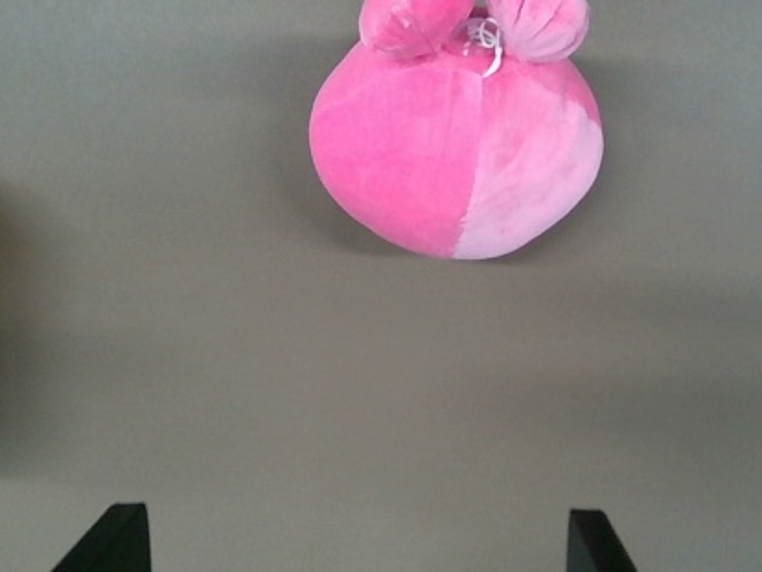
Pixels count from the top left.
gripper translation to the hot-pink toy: 1.5 inches to the right, 4.0 inches up and 9.3 inches forward.
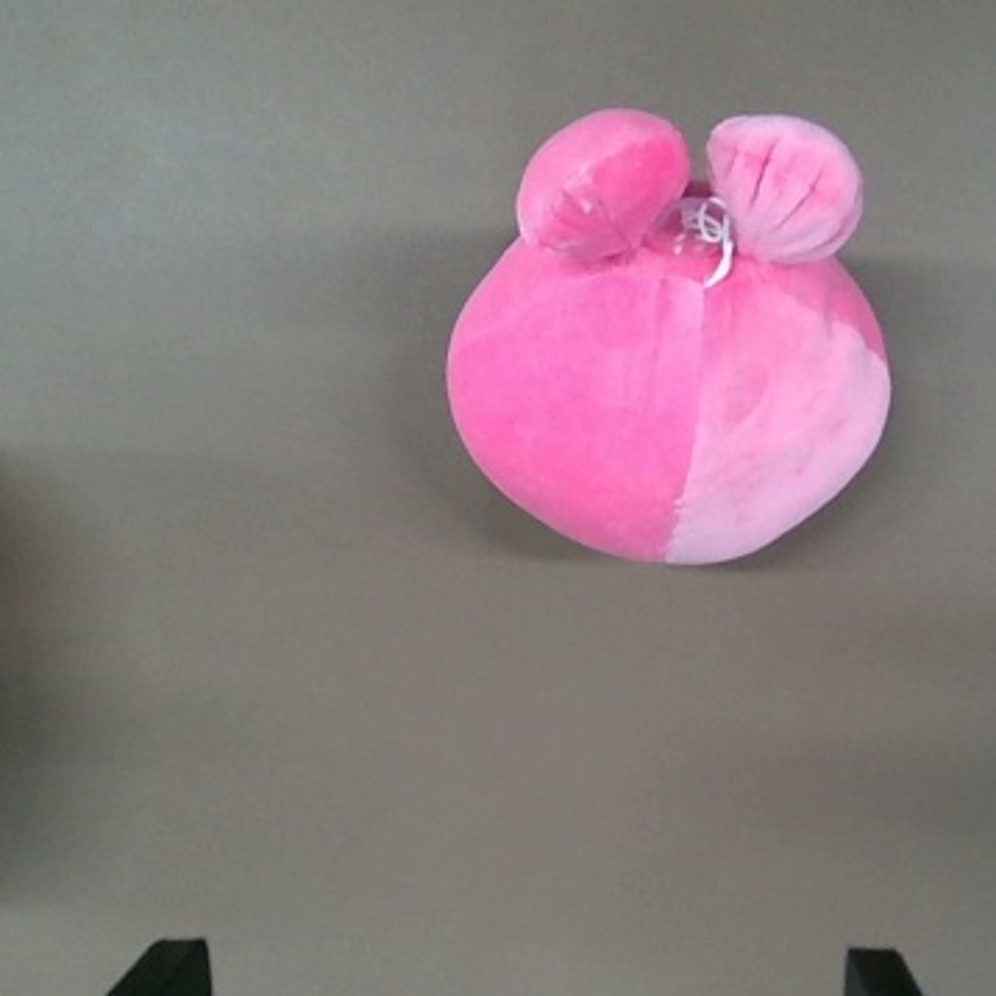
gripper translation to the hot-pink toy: 1.3 inches to the right, 4.4 inches up and 9.4 inches forward.
